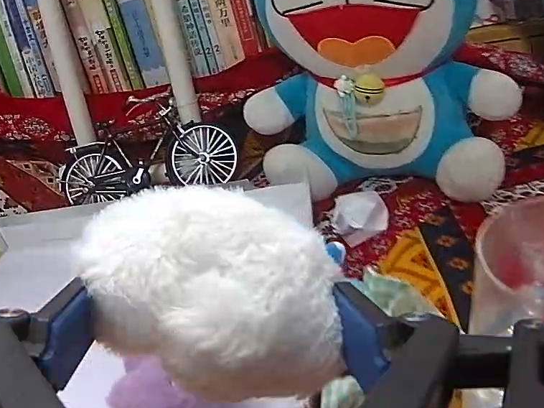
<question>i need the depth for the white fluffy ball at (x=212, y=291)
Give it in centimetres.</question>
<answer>That's 12.7 cm.</answer>
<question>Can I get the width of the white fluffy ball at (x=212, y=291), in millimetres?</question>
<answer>Probably around 60 mm.</answer>
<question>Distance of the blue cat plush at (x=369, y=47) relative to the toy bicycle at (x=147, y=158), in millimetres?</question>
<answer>Looks like 248 mm.</answer>
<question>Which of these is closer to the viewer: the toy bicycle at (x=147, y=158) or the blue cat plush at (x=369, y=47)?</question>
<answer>The blue cat plush is nearer the lens.</answer>
